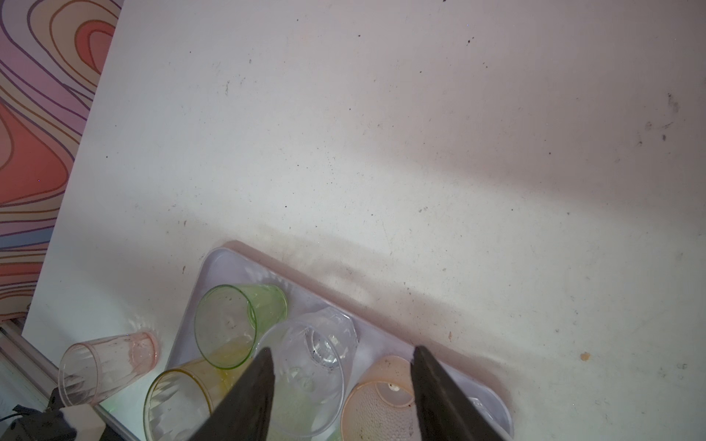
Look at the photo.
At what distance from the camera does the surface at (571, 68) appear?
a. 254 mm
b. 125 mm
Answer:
a
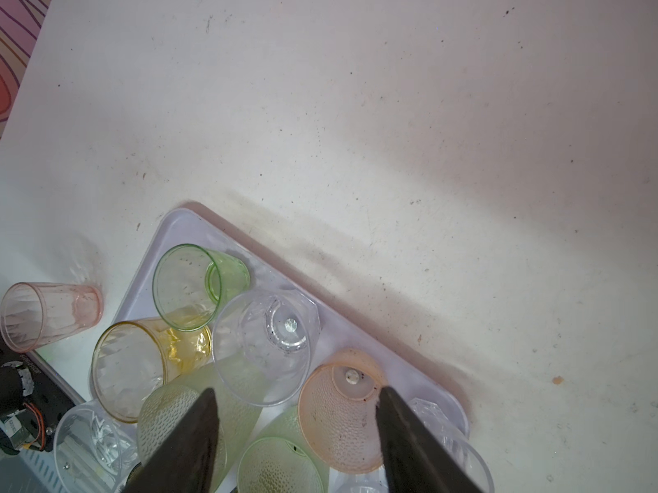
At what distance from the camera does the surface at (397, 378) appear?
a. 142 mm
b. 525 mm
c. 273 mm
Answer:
c
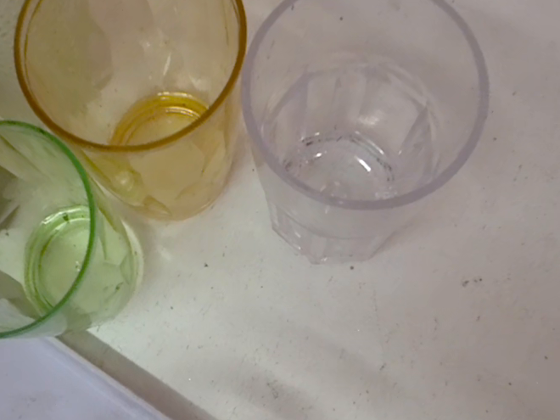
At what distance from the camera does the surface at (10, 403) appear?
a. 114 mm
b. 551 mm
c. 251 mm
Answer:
c
